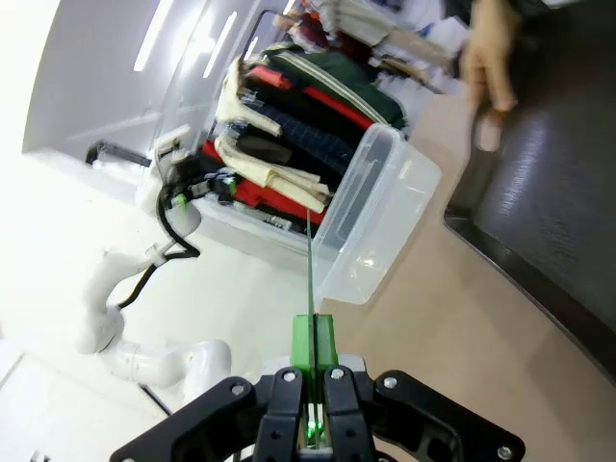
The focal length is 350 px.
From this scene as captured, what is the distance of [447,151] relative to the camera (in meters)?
0.56

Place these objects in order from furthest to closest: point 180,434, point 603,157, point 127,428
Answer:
point 127,428, point 603,157, point 180,434

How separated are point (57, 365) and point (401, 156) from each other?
312.3 cm

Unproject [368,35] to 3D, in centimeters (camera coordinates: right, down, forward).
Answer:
(49.4, -168.2, 249.8)

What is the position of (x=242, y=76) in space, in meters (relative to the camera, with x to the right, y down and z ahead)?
(-0.341, -0.839, 1.638)

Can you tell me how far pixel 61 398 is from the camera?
2206mm

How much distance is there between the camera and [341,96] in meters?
1.51

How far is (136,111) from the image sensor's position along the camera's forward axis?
10.046ft

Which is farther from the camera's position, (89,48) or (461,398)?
(89,48)

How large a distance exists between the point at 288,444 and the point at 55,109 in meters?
2.50

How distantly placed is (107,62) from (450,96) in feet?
8.45

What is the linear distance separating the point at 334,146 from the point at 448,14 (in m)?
0.95

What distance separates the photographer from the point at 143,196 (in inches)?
28.17

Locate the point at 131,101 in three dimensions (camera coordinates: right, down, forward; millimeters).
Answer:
(-1691, -1317, 2850)

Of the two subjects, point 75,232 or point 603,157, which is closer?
point 603,157

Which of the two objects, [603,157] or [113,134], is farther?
[113,134]

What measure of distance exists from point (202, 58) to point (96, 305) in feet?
14.82

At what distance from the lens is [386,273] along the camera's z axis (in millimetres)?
611

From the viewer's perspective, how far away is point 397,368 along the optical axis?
45.5 centimetres

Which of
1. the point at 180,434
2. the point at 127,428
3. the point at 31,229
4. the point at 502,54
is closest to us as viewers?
the point at 180,434

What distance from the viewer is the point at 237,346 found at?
2.02 metres

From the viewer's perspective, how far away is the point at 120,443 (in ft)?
7.36

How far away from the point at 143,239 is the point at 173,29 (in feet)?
8.23
